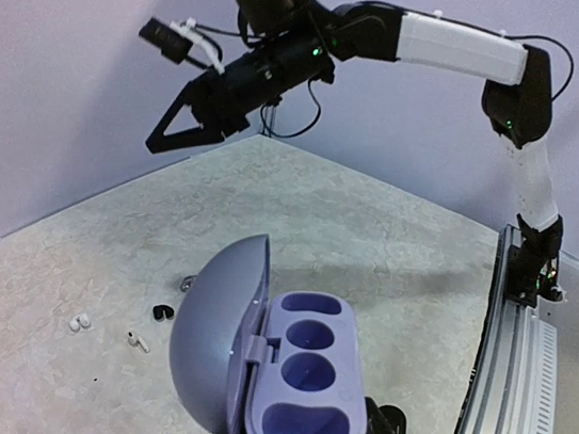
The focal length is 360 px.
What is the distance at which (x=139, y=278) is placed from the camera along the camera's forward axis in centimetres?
47.6

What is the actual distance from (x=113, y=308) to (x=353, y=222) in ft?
1.487

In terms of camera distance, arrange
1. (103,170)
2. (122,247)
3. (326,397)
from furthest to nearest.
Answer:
(103,170), (122,247), (326,397)

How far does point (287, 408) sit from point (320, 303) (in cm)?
4.1

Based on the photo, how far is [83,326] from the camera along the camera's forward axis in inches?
15.17

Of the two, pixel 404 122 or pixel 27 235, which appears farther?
pixel 404 122

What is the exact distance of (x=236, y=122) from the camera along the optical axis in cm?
33.6

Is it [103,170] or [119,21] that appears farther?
[103,170]

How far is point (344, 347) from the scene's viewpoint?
89 millimetres

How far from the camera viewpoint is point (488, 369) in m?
0.414

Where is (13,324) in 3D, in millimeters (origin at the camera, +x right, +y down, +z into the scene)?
(-355, 134, 359)

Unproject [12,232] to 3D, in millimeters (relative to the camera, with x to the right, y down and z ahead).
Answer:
(-482, 24, 505)

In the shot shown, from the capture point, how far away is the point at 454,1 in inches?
26.06

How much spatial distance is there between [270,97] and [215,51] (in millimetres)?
71

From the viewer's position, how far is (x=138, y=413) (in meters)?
0.311

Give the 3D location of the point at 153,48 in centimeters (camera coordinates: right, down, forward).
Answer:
(-27.0, -33.2, 63.1)

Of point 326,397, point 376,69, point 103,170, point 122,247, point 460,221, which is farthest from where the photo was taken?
point 376,69

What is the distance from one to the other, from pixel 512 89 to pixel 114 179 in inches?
28.13

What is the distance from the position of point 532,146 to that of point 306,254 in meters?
0.379

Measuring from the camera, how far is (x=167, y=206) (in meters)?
0.642

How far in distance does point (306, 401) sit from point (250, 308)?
24mm

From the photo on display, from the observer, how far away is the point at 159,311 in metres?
0.426
